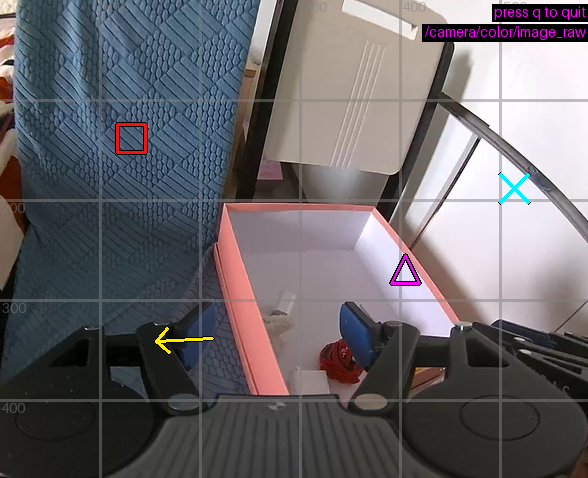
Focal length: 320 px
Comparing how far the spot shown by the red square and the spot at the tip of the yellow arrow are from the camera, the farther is the spot shown by the red square.
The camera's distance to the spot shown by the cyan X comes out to 0.42 metres.
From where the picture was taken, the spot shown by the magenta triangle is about 0.49 metres away.
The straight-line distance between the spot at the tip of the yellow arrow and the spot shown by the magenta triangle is 0.47 metres.
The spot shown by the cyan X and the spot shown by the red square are 0.60 metres apart.
